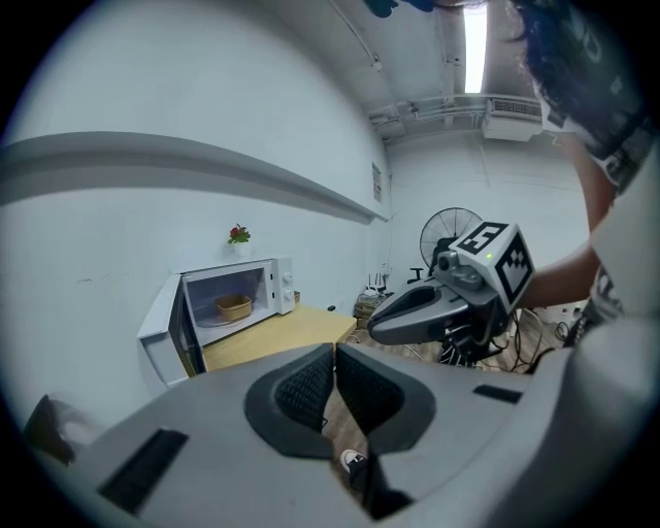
Estimate the distance between the camera and the tub near (234, 307). 0.49 meters
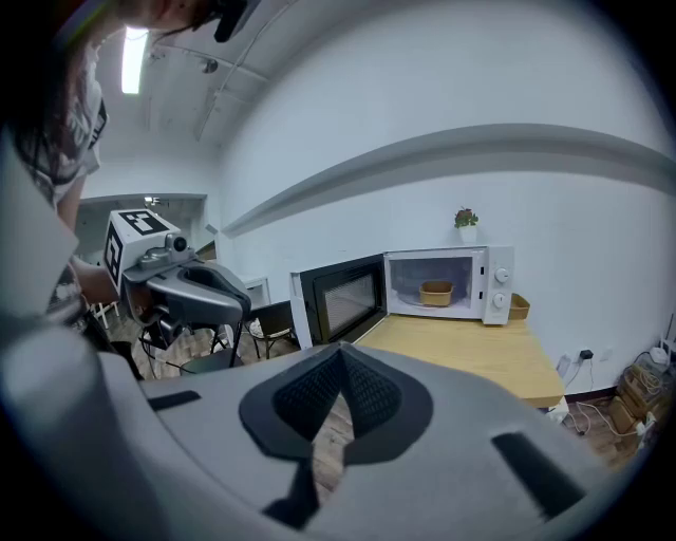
Estimate the distance between the camera and the wooden table near (466, 354). 0.33 meters
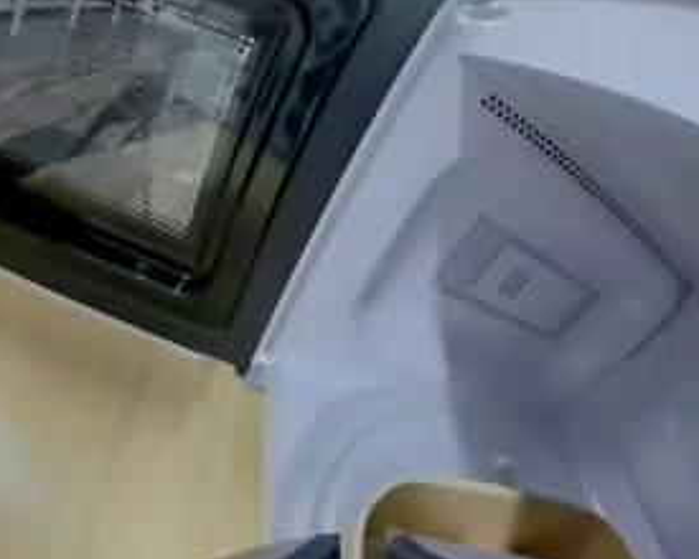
Estimate the distance between the camera and the food container near (532, 532). 0.15 meters
